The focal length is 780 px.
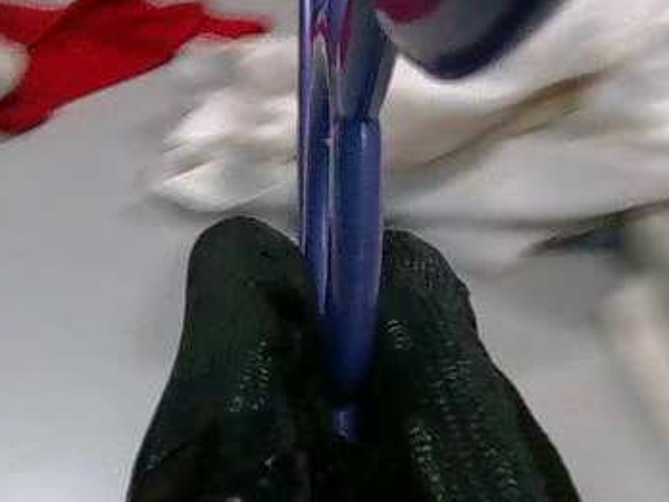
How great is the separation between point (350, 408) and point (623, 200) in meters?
0.267

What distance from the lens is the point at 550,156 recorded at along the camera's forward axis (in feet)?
1.036

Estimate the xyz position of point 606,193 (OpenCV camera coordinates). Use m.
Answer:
(0.104, -0.023, 0.314)

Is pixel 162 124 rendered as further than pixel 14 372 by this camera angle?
Yes

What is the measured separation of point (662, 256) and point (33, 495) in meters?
0.226

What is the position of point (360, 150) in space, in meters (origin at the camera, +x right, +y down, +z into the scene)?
(0.002, -0.009, 0.072)

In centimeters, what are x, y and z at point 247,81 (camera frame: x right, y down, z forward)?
(-4.7, -9.1, 41.5)

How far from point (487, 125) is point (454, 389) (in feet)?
0.867

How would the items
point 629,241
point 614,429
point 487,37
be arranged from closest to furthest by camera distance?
point 487,37, point 614,429, point 629,241

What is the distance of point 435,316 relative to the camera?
0.073 metres

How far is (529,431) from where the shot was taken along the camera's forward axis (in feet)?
0.217

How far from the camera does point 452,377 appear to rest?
66 millimetres

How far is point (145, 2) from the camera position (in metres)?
0.608

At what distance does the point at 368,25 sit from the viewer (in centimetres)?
6.5

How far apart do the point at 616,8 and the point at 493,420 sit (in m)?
0.297

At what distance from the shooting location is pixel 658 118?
311 millimetres

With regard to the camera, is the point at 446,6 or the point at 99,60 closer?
the point at 446,6

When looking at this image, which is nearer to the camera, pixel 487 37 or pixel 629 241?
pixel 487 37

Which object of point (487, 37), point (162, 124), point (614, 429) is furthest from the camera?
point (162, 124)

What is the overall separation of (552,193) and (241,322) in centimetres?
27.0

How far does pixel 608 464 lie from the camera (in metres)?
0.253

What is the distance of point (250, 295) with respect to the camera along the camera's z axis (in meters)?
0.071
